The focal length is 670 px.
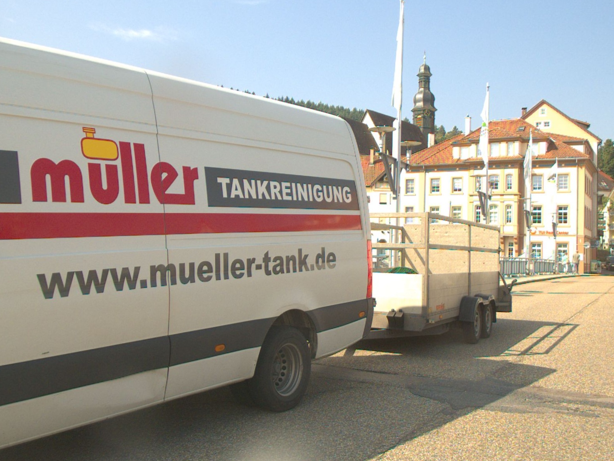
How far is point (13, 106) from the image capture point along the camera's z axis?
12.4 ft

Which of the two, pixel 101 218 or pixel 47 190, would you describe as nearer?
pixel 47 190

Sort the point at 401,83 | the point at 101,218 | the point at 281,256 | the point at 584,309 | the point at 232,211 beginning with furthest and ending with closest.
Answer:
the point at 401,83 > the point at 584,309 > the point at 281,256 > the point at 232,211 > the point at 101,218

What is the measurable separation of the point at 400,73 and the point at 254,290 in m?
16.3

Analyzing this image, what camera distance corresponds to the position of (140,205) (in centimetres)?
447

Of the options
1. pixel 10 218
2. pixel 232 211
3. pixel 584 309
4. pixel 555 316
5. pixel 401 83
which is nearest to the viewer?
pixel 10 218

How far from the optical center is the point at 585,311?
49.7ft

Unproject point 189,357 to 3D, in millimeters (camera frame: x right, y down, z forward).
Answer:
(-832, 849, 4755)

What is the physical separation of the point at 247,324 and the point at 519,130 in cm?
7306

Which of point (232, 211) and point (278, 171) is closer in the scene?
point (232, 211)

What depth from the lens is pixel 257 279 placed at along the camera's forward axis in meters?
5.38

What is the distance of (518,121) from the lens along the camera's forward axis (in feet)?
247

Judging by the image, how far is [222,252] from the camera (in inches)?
200

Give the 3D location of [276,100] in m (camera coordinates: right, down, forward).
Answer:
(-0.27, -1.10, 5.98)

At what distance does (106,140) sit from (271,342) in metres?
2.08

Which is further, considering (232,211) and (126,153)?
(232,211)

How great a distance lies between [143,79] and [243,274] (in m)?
1.57

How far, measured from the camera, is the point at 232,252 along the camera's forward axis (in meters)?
5.17

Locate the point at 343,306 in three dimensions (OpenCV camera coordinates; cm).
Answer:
(35, 68, 640)

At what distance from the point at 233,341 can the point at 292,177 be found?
1.52 meters

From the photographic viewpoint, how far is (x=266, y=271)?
5.47 m

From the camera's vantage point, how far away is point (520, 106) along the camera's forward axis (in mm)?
76845

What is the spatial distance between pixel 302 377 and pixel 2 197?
126 inches
